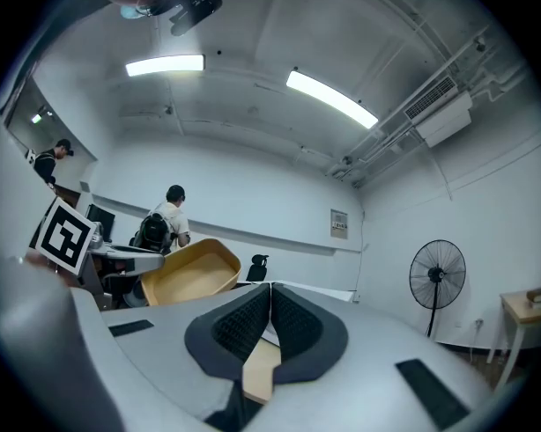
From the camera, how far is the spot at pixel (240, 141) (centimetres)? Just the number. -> 234
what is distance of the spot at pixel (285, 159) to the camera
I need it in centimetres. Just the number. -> 259
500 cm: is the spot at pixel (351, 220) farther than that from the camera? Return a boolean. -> false
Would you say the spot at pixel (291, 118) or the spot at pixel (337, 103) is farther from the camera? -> spot at pixel (291, 118)
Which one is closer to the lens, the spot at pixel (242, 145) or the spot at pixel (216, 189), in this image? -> spot at pixel (216, 189)
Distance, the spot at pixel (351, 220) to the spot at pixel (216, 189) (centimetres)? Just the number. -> 279
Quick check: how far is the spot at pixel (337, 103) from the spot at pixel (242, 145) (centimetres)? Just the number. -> 183
